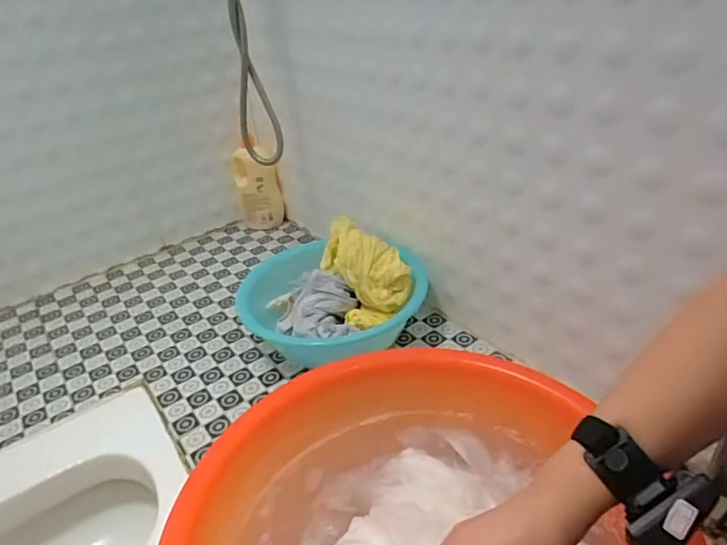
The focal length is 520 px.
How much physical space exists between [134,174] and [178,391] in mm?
497

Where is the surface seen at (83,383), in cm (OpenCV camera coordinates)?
(-47.8, 19.0, 89.2)

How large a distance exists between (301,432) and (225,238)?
28.02 inches

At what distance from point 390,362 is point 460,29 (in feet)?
1.39

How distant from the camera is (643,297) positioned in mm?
601

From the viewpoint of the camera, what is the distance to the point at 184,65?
1.02 metres

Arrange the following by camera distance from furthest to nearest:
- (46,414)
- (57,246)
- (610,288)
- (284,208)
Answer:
(284,208), (57,246), (46,414), (610,288)

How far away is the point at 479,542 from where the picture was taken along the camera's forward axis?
1.244ft

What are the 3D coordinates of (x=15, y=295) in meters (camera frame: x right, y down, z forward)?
(-0.713, 0.047, 1.069)

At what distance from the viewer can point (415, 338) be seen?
920 mm

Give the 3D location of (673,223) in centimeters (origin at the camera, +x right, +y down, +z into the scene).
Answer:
(32.3, -5.1, 54.4)

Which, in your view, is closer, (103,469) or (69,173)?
(103,469)

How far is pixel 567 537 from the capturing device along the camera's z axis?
1.199 ft

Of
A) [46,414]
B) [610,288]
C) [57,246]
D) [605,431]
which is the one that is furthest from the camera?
[57,246]

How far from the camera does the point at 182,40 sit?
98.5 cm

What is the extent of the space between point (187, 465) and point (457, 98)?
2.067 ft

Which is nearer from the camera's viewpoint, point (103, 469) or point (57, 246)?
point (103, 469)

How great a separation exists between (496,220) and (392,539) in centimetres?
45.5

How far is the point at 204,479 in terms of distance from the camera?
0.56 metres

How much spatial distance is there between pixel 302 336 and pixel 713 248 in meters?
0.55

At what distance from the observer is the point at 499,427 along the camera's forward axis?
0.65 m

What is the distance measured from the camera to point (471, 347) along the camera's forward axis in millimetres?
884

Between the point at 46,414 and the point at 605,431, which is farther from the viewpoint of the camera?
the point at 46,414
